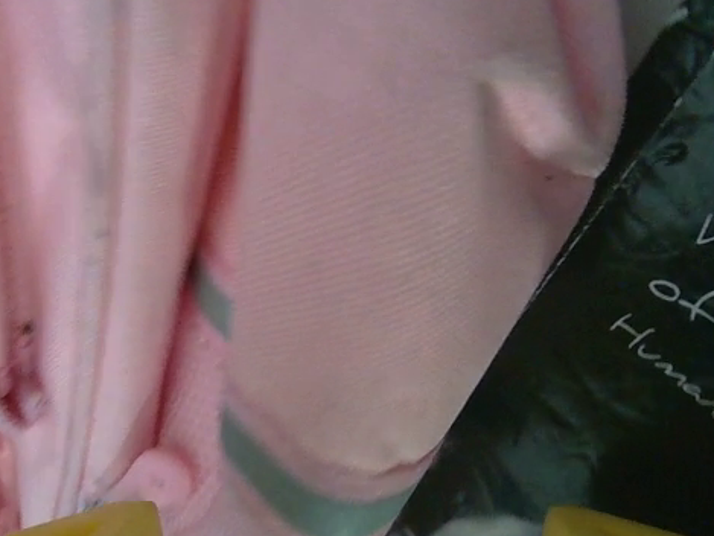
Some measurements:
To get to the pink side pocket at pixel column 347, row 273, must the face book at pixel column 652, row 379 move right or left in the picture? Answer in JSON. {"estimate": "left"}
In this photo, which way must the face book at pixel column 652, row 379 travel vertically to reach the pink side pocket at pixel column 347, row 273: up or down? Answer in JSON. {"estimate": "up"}
